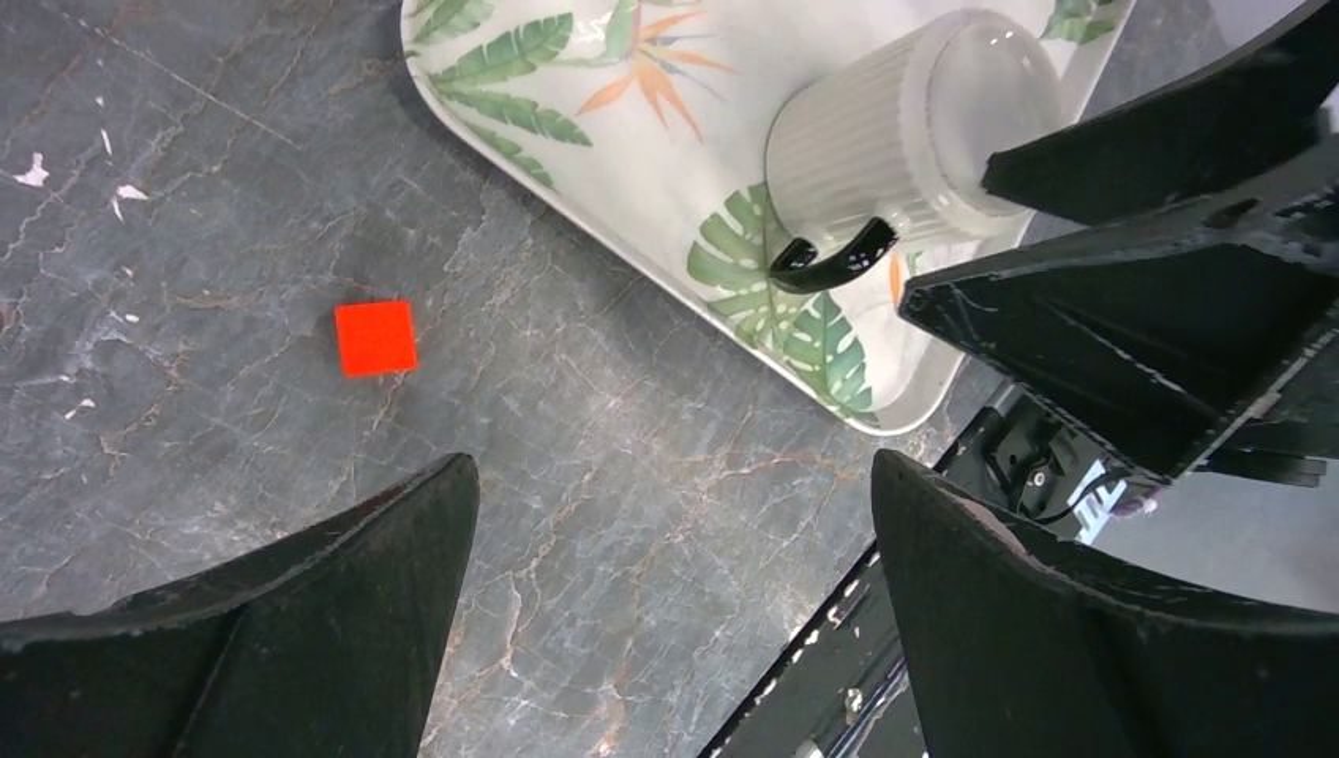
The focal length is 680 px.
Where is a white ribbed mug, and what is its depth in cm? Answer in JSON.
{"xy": [885, 138], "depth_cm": 25.2}
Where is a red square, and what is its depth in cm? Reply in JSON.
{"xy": [375, 324], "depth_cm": 24.0}
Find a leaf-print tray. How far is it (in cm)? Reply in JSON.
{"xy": [616, 95], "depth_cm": 29.3}
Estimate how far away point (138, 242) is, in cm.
23.1
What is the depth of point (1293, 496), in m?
0.543
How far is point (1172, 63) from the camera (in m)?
0.460
